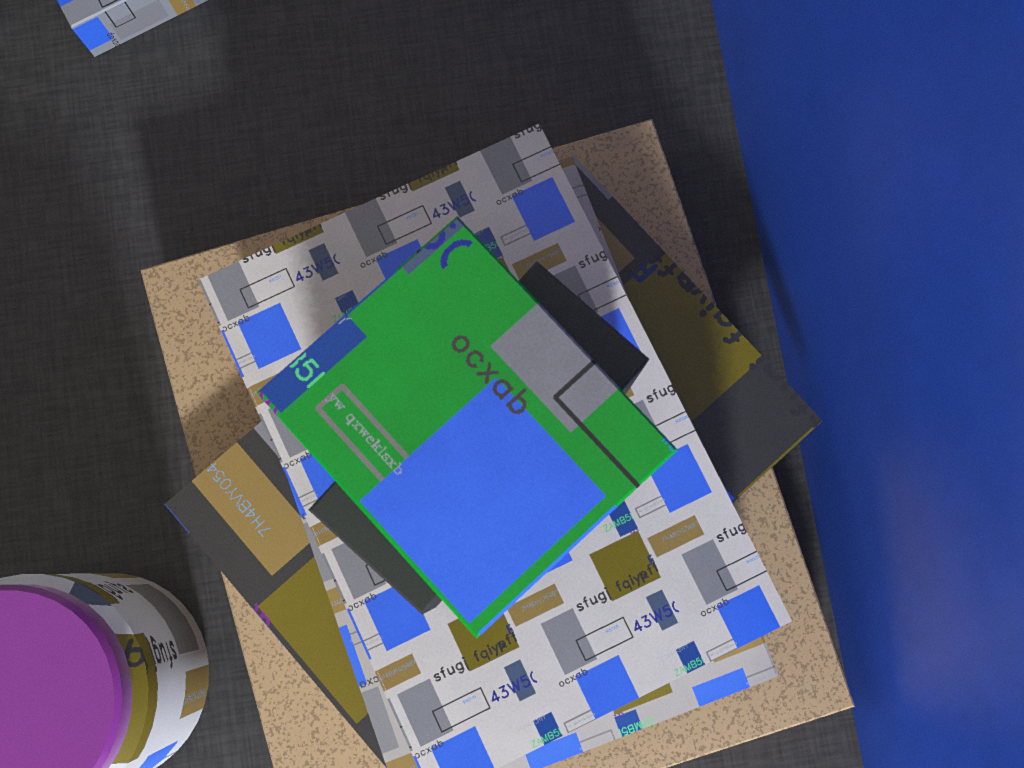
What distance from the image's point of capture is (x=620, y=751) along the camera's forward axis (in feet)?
1.509

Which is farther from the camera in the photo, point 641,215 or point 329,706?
point 641,215

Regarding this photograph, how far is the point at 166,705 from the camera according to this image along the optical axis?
1.442 ft

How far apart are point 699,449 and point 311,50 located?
0.284 m

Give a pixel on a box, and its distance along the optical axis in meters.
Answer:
(467,425), 0.307 meters

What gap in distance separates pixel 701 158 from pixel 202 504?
0.897 feet

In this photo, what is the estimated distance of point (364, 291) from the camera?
0.410 meters

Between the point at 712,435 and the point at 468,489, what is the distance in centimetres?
18.5

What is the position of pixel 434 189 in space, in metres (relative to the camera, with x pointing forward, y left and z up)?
(0.416, 0.028, 0.069)

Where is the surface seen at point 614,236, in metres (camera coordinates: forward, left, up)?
(0.477, -0.042, 0.060)

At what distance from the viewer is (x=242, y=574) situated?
1.494 ft

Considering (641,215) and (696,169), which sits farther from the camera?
(696,169)

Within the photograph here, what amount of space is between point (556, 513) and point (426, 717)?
0.121 metres

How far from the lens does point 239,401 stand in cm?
48.1

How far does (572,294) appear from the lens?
0.341 m

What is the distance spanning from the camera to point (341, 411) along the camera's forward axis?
0.307 m

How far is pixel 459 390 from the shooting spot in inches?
12.13

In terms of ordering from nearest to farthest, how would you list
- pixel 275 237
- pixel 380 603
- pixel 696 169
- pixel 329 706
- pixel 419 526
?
pixel 419 526, pixel 380 603, pixel 329 706, pixel 275 237, pixel 696 169
